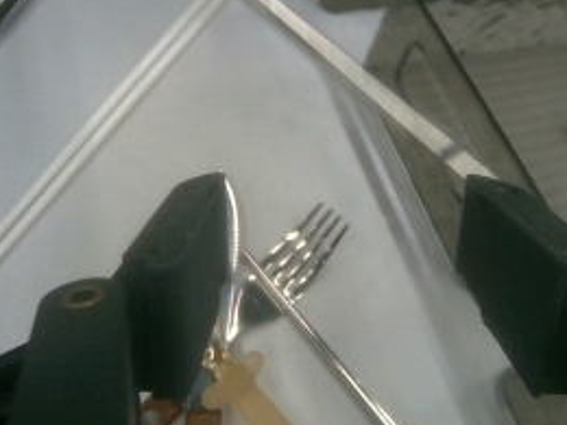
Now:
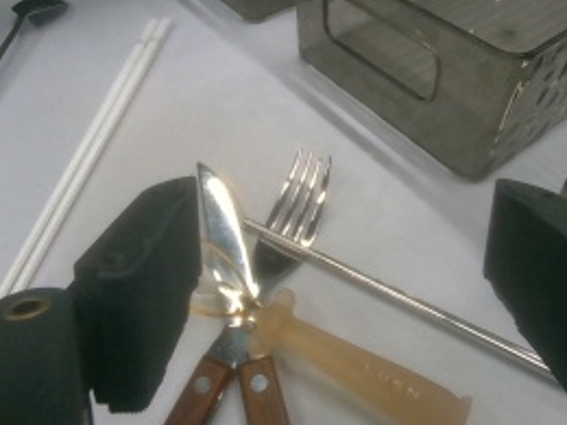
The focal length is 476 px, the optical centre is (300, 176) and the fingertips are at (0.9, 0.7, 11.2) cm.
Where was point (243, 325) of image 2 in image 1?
[206, 369]
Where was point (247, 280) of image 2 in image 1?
[227, 318]
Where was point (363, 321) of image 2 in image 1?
[319, 411]
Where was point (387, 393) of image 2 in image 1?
out of view
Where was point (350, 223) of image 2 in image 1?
[340, 289]
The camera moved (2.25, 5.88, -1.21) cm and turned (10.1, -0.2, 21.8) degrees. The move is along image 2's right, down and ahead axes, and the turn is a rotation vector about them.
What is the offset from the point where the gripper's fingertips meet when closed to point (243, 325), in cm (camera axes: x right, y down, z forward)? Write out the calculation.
Same point in image 1: (206, 369)
Lens distortion: small
With the camera's turn undone = (206, 369) rotated by (-10.1, 0.2, -21.8) degrees = (301, 497)
Disparity in y = 497 - 325 = 172 px
Pixels from centre = 497 - 176 = 321 px
Depth = (focal length × move down - pixels from centre × move ahead) / disparity = (476 × 5.88 - 321 × (-1.21)) / 172 = (2798.88 - (-388.41)) / 172 = 3187.29 / 172 = 18.5 cm
Right of the camera = (x - centre x) × depth / focal length = (243 - 300) × 18.5 / 476 = -2.2 cm
Down from the camera = (y - centre y) × depth / focal length = (325 - 176) × 18.5 / 476 = 5.8 cm
Offset = (right, down, depth) - fingertips = (-2.2, 5.8, 18.5) - (0.9, 0.7, 11.2) = (-3.1, 5.1, 7.3) cm
Would the fingertips close on that exact spot? no
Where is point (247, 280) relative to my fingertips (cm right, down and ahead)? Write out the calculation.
Same point in image 1: (227, 318)
Lens distortion: small
With the camera's turn undone = (227, 318) rotated by (-10.1, 0.2, -21.8) degrees = (302, 432)
Disparity in y = 432 - 280 = 152 px
Pixels from centre = 432 - 176 = 256 px
Depth = (focal length × move down - pixels from centre × move ahead) / disparity = (476 × 5.88 - 256 × (-1.21)) / 152 = (2798.88 - (-309.76)) / 152 = 3108.64 / 152 = 20.5 cm
Right of the camera = (x - centre x) × depth / focal length = (247 - 300) × 20.5 / 476 = -2.3 cm
Down from the camera = (y - centre y) × depth / focal length = (280 - 176) × 20.5 / 476 = 4.5 cm
Offset = (right, down, depth) - fingertips = (-2.3, 4.5, 20.5) - (0.9, 0.7, 11.2) = (-3.2, 3.8, 9.3) cm
Would the fingertips close on that exact spot? no
